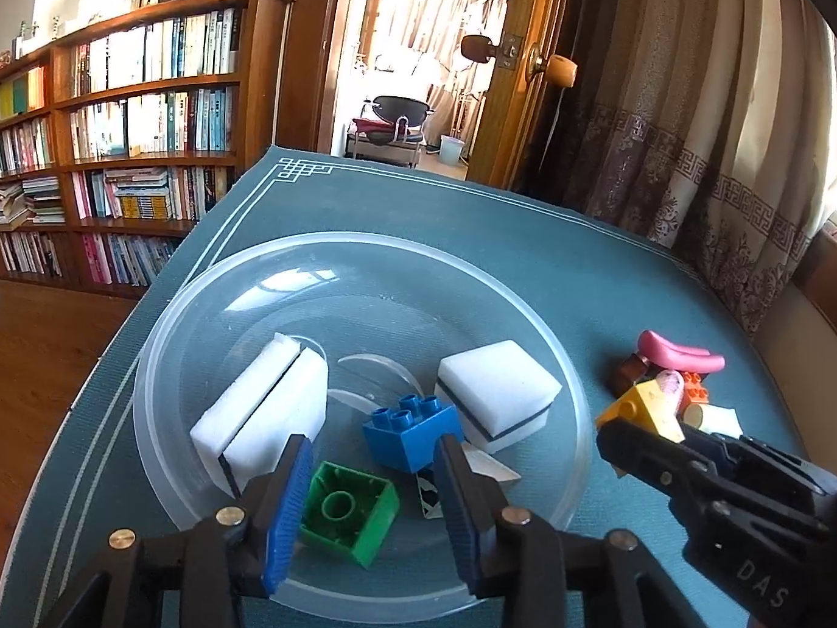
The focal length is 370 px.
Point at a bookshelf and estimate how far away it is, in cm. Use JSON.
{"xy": [136, 234], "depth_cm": 112.5}
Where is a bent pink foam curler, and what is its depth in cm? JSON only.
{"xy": [654, 346], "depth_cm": 22.0}
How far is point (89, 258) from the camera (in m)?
1.189
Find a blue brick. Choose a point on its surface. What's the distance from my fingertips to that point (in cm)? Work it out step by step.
Where the fingertips would meet: at (371, 446), depth ~ 13.1 cm
Blue brick: at (400, 437), depth ~ 14.2 cm
Ahead = object depth - fingertip depth = 14.2 - 13.1 = 1.1 cm
Right of the fingertips ~ 1.1 cm
Down from the fingertips ~ 0.0 cm
Straight-line distance = sqrt(ahead**2 + right**2 + down**2) = sqrt(1.1**2 + 1.1**2 + 0.0**2) = 1.6 cm
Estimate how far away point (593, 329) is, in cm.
28.0
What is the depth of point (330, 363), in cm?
20.5
